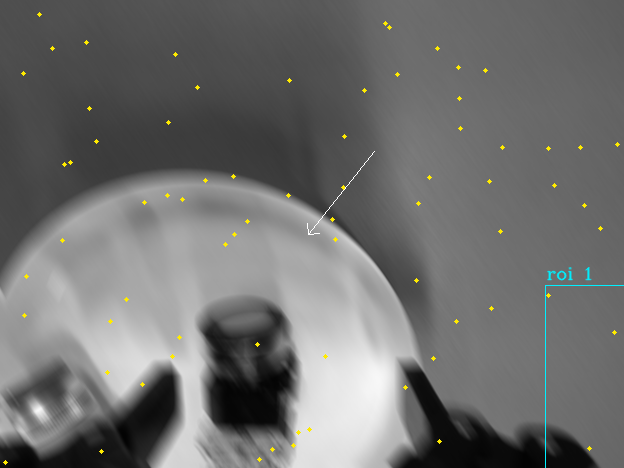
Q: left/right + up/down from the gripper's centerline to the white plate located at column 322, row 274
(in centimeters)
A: Right 1.4 cm, up 4.3 cm
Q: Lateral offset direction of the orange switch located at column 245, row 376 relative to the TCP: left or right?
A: Left
